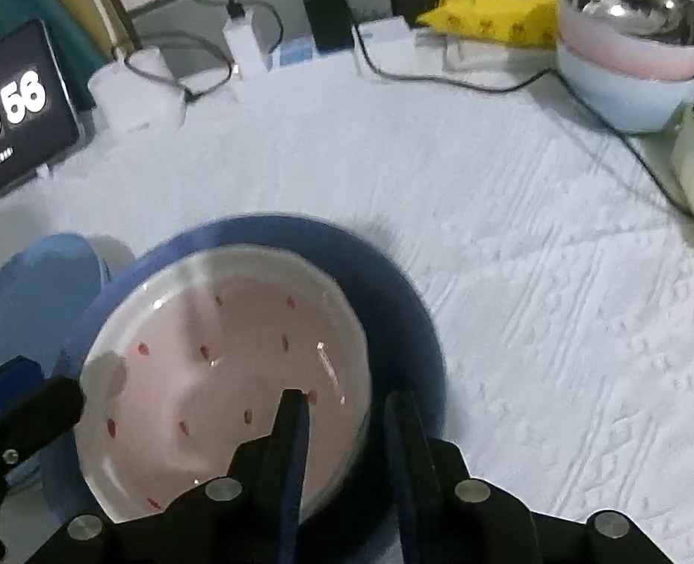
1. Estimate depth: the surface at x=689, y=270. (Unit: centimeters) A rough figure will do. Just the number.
22
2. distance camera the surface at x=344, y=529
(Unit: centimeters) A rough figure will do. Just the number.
12
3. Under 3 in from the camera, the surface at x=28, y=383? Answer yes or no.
no
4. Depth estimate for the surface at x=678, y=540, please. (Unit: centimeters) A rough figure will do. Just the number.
14
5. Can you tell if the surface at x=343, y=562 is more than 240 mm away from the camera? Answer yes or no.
no
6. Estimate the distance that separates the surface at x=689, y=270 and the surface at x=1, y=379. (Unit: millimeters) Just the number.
346
